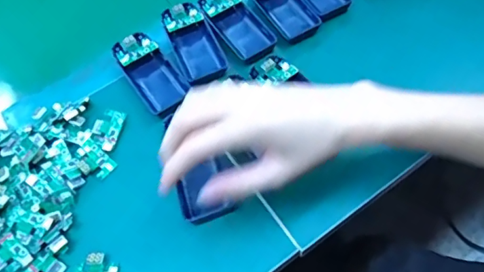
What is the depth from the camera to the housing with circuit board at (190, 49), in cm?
49.7
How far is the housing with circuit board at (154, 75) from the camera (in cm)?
47.4
